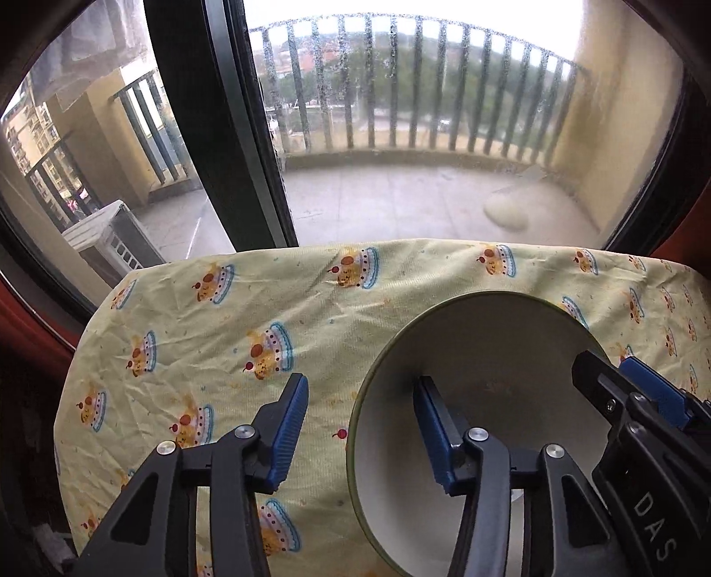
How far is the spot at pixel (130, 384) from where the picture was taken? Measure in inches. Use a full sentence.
Along the camera's viewing axis, the spot at pixel (130, 384) is 6.2 in out.
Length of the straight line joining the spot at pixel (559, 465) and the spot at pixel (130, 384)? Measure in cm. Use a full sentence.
The distance separating the spot at pixel (559, 465) and the spot at pixel (130, 384) is roughly 26.3 cm.
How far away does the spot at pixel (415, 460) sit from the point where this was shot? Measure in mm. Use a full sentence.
From the viewpoint of this photo, the spot at pixel (415, 460) is 102 mm away.
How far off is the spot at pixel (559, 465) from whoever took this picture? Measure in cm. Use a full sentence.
Measured from the camera, the spot at pixel (559, 465) is 5.4 cm away.
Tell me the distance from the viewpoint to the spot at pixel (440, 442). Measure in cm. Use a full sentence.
The z-distance from the camera to the spot at pixel (440, 442) is 7.5 cm.
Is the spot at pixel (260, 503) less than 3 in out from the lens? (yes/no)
No.
